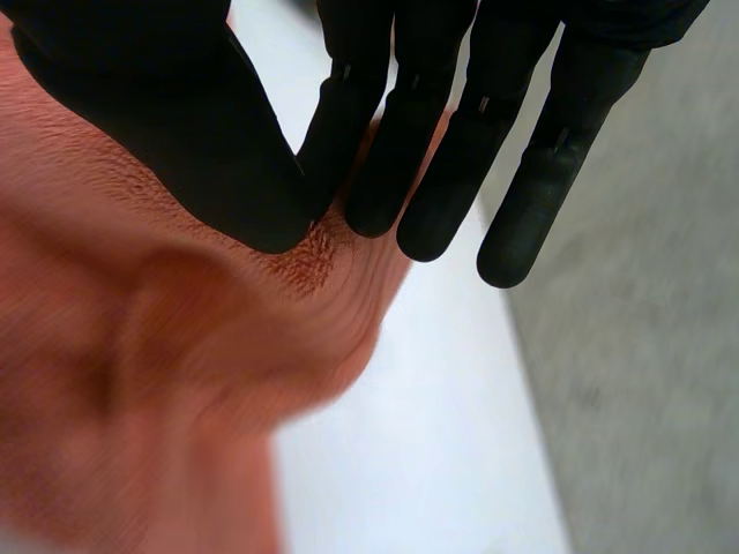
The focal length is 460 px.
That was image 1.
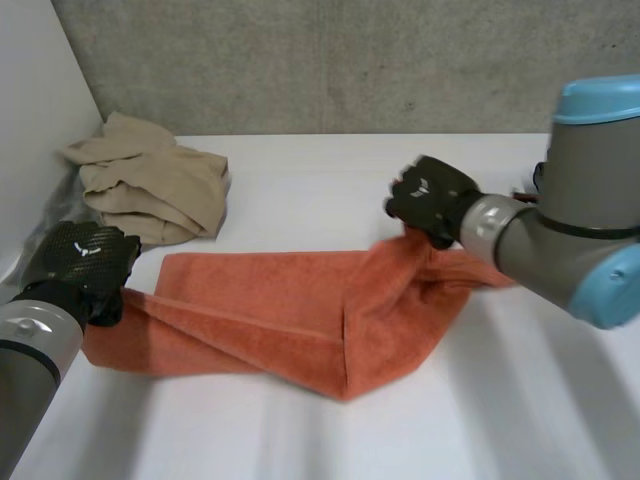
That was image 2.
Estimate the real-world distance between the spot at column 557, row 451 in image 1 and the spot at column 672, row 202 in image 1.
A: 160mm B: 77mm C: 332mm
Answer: C
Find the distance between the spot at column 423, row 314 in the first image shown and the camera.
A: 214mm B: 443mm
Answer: B
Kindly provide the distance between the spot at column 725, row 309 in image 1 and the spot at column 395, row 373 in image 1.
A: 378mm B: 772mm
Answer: A
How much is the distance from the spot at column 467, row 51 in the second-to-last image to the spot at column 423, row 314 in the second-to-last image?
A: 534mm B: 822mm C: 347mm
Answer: A
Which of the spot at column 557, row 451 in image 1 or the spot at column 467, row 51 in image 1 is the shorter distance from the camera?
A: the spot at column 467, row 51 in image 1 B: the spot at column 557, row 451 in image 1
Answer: B
